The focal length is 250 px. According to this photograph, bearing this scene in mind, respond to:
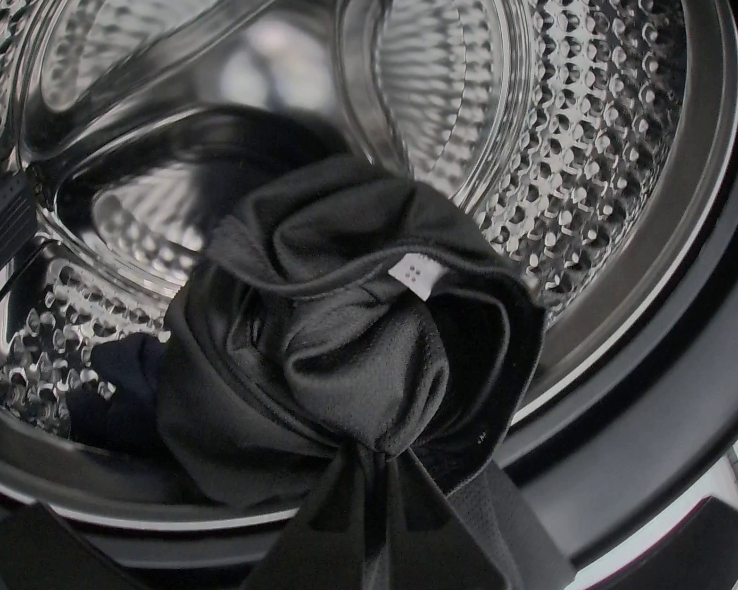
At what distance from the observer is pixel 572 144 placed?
0.177m

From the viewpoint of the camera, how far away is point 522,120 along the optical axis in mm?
212

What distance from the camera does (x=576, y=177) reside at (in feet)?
0.608

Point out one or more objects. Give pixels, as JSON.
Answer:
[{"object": "drum", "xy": [578, 91]}]

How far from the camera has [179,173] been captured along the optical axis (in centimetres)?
16.0

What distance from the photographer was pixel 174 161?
0.149 metres

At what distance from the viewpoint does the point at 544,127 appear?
19.4 centimetres

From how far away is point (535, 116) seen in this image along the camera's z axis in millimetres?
198

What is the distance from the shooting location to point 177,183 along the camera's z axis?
0.165 m
